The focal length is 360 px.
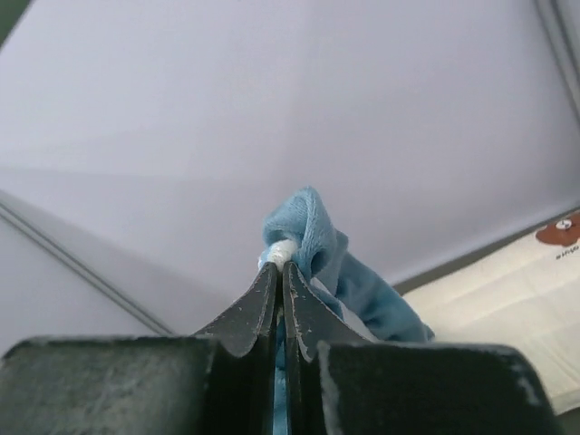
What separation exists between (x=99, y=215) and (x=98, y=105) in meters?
0.30

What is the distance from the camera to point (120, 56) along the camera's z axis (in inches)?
27.50

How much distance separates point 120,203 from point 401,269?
28.91 inches

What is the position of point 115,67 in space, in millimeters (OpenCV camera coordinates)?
(-353, -310, 712)

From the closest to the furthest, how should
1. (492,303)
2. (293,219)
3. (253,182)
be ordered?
(293,219) → (492,303) → (253,182)

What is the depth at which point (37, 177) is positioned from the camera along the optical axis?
0.89m

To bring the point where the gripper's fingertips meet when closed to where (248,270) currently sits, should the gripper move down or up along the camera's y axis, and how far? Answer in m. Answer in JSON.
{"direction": "down", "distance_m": 0.117}

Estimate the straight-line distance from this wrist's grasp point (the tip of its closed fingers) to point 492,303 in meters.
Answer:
0.58

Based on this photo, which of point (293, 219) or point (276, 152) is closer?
point (293, 219)

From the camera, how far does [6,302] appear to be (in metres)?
0.85

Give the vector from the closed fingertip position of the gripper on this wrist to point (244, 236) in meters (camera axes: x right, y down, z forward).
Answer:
(-0.113, 0.019, 0.761)

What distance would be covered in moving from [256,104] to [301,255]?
0.63m

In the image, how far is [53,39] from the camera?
2.284ft

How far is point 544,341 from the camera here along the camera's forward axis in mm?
501

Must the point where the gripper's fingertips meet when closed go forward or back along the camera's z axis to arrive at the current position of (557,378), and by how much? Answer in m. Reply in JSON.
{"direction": "forward", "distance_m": 0.321}

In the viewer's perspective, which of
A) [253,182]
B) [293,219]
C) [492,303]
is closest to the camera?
[293,219]

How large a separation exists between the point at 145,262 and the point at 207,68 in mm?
583

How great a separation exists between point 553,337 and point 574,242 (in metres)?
0.17

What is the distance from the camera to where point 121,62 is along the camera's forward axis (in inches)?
27.76

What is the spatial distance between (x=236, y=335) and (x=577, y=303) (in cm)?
61.0

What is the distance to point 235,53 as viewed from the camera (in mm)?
670

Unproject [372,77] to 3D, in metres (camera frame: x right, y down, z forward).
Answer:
(0.156, -0.269, 0.663)

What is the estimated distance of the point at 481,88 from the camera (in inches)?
25.55

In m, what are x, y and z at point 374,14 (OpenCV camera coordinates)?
(0.146, -0.355, 0.607)

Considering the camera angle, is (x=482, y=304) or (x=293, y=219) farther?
(x=482, y=304)

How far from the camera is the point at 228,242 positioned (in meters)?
0.93

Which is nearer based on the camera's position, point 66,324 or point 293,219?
point 293,219
